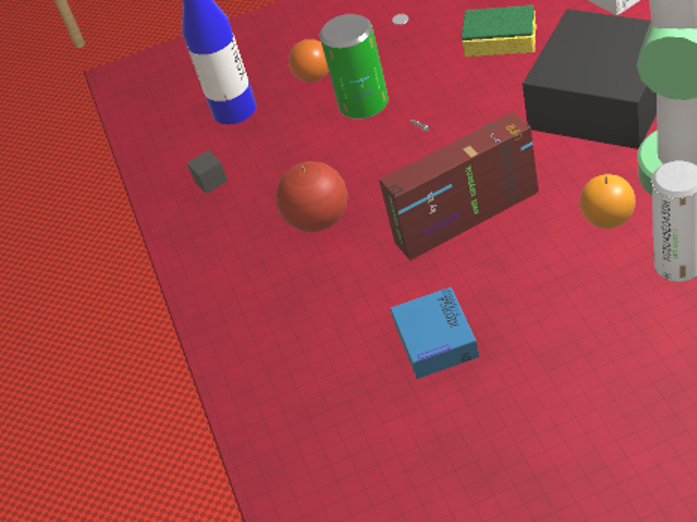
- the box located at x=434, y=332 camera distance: 1.3 meters
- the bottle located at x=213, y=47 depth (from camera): 1.5 meters
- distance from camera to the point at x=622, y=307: 1.3 meters
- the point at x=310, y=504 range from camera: 1.2 meters
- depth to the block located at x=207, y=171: 1.5 meters
